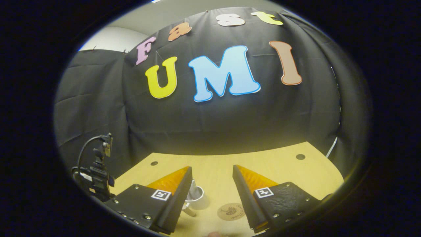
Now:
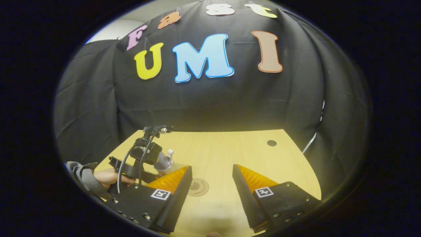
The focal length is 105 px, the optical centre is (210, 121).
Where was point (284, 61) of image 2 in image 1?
[301, 71]
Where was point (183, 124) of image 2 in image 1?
[205, 147]
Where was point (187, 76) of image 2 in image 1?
[208, 95]
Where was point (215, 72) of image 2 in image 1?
[240, 89]
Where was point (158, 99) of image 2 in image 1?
[175, 120]
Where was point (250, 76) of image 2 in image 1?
[274, 91]
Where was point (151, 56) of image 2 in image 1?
[164, 72]
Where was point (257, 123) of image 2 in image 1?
[283, 140]
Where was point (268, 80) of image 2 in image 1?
[291, 92]
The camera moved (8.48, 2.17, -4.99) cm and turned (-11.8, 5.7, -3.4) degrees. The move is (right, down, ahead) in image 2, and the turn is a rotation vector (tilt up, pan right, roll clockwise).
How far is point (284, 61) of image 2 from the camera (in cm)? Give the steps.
In image 1: (301, 71)
Lens distortion: too large to triangulate
Estimated depth ≈ 37.1 cm
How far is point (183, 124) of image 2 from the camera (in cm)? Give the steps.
In image 1: (205, 147)
Lens distortion: small
With the camera's turn undone = (205, 147) rotated by (11.8, -5.7, 3.4) degrees = (194, 124)
Parallax in x = 194 - 183 = 11 px
Pixels from centre = 194 - 210 = -16 px
Depth = (focal length * move right - pixels from centre * move ahead) / parallax = (105 * 8.48 - (-16) * (-4.99)) / 11 = (890.4 - 79.84) / 11 = 810.56 / 11 = 73.7 cm
